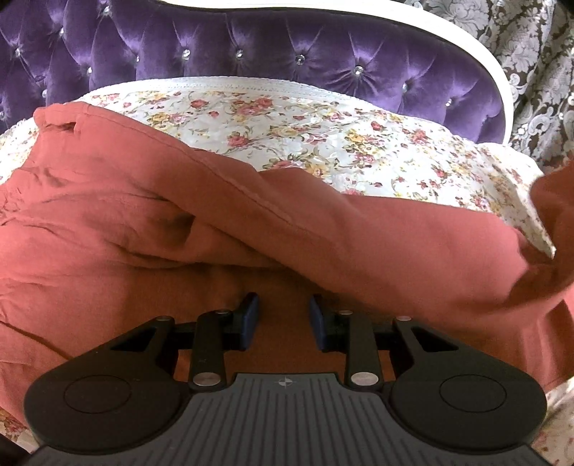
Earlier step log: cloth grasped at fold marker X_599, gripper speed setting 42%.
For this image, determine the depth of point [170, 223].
15.0 cm.

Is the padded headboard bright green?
No, the padded headboard is purple.

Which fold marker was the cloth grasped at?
Fold marker X_599.

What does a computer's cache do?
A cache keeps frequently used data close at hand so it can be accessed faster.

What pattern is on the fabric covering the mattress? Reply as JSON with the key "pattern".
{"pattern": "floral"}

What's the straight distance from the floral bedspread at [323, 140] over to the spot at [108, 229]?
23.2 cm.

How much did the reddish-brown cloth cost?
The photo can't show what the cloth cost, so I can't tell.

